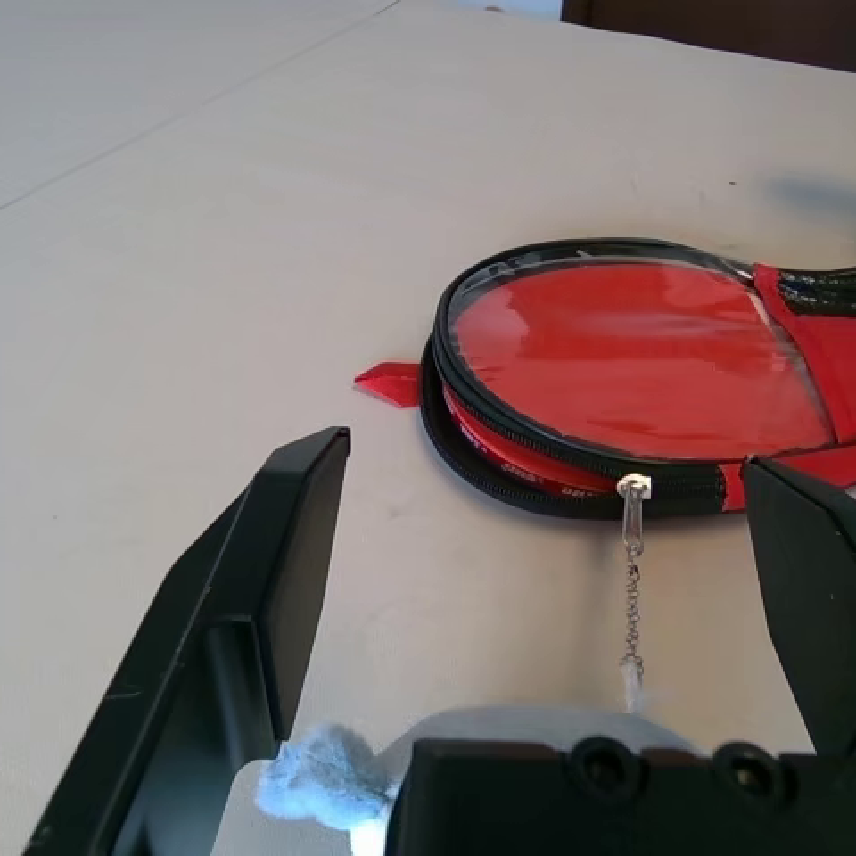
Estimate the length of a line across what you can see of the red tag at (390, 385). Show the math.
Actual size ≈ 2.5 cm
Edge pixels: (355, 385), (418, 385)
Size in the image = 418 − 355 = 63 px
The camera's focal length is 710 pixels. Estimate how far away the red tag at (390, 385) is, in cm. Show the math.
Distance from the camera = focal length × actual size ÷ size in the image = 710 × 2.5 ÷ 63 = 28.2 cm
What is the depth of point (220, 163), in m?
0.434
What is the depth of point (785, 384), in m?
0.278
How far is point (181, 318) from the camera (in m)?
0.322
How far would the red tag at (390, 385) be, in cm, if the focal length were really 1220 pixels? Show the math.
Distance from the camera = focal length × actual size ÷ size in the image = 1220 × 2.5 ÷ 63 = 48.4 cm
